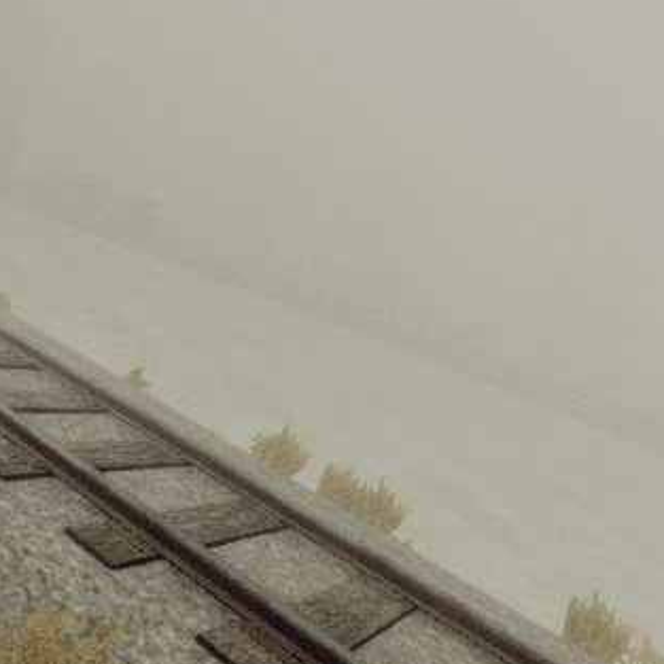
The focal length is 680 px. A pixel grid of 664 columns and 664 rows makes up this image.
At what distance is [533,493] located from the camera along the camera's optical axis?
17.0 m

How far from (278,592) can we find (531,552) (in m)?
8.42

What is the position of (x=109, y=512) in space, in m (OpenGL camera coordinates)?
(-1.70, -1.39, -5.61)

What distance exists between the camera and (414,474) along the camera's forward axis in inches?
594

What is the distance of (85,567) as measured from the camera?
16.1 feet

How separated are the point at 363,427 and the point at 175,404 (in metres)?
5.49

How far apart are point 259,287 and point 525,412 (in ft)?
57.1

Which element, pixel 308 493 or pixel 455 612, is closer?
pixel 455 612

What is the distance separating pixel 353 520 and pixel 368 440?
8996mm

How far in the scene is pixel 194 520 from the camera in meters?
5.99

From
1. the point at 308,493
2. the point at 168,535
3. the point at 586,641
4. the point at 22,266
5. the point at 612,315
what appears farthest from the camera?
the point at 612,315

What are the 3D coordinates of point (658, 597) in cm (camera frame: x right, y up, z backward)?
(606, -488, -1227)

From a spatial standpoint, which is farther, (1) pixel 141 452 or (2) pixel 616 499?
(2) pixel 616 499

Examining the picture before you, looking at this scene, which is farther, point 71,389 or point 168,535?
point 71,389

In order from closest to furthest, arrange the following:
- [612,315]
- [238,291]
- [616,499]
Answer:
[616,499] < [238,291] < [612,315]

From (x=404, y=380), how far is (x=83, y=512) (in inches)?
907

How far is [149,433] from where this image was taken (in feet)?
25.3

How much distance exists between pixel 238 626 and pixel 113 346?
45.3 ft

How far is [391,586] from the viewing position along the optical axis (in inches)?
232

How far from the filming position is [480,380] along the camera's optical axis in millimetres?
34699

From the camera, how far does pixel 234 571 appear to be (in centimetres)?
496
